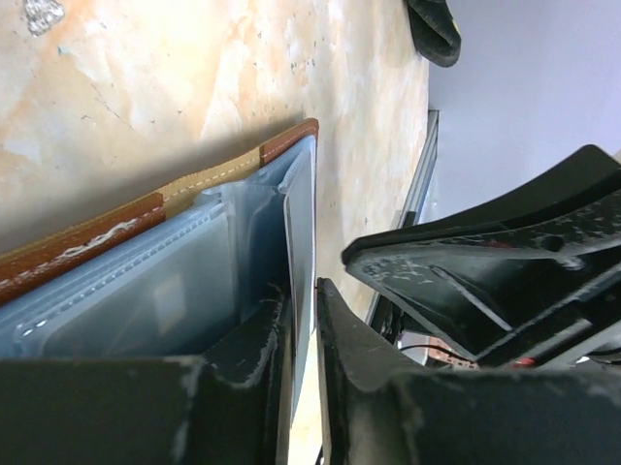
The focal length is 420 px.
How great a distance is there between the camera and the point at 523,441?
0.03 metres

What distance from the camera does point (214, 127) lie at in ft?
0.39

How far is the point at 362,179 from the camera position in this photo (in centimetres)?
27.5

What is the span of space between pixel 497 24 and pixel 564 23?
0.237 ft

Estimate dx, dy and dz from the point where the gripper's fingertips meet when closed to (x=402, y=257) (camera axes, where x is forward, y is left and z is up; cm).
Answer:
(2.1, -3.9, 0.9)

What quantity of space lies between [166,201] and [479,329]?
15.8 cm

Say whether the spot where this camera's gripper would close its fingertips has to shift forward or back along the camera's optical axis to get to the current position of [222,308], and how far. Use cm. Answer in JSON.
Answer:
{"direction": "back", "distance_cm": 4.2}

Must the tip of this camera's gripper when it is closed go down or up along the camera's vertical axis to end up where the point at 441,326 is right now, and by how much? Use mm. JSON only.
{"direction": "down", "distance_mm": 24}

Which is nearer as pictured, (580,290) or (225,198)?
(225,198)

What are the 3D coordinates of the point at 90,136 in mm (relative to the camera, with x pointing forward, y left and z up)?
(81, 43, 19)

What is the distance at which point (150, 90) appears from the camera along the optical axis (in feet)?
0.31

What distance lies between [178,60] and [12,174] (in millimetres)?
49

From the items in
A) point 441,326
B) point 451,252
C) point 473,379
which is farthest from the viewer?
point 441,326

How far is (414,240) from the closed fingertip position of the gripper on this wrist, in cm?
5.4

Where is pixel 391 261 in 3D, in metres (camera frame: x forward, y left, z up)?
(0.172, -0.033, -0.012)

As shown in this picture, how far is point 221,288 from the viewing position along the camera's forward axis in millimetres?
106

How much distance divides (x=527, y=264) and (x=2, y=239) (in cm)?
18.2

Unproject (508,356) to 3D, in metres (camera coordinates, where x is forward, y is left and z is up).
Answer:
(0.183, -0.087, -0.054)

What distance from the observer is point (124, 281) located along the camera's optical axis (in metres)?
0.08

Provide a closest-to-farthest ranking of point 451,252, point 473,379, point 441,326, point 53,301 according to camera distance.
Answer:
point 473,379 < point 53,301 < point 451,252 < point 441,326

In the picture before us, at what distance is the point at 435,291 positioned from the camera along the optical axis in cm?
18.4

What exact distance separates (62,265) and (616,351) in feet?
0.75

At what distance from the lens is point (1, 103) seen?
0.07 meters

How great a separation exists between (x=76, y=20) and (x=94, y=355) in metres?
0.06

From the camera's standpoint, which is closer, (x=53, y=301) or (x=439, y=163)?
(x=53, y=301)

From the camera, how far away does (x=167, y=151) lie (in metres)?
0.10

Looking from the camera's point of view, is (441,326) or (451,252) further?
(441,326)
